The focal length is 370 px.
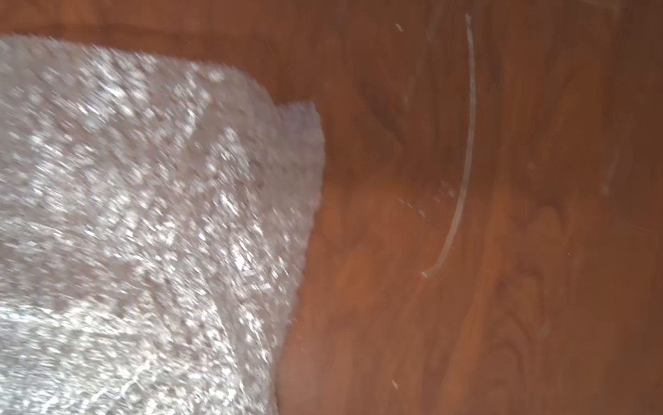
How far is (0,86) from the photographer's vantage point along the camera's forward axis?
0.469 ft

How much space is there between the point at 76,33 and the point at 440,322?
0.22m

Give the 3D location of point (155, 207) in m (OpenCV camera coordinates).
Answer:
(-0.085, 0.000, 0.164)

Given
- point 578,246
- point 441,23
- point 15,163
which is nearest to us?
point 15,163

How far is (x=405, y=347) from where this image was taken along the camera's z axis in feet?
0.68

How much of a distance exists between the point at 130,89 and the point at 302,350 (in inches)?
5.80

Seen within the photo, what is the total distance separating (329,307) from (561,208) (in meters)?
0.13

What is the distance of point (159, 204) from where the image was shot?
165mm

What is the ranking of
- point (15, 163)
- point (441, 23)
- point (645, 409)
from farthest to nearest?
point (645, 409) → point (441, 23) → point (15, 163)

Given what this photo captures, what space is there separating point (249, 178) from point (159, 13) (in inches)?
3.09

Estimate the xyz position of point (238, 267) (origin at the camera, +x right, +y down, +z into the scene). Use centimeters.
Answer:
(-4.7, 2.8, 17.8)

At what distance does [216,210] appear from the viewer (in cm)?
17.2

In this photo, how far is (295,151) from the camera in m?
0.18

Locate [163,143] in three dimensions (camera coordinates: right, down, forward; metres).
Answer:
(-0.079, -0.028, 0.163)

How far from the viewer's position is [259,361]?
18.7 cm

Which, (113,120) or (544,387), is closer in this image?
(113,120)

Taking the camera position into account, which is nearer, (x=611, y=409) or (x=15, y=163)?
(x=15, y=163)

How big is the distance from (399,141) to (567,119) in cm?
8.2

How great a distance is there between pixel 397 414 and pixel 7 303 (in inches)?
8.46

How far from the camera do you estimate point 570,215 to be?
219 mm

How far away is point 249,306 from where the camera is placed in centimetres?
18.2

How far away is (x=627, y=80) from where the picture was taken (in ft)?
0.71
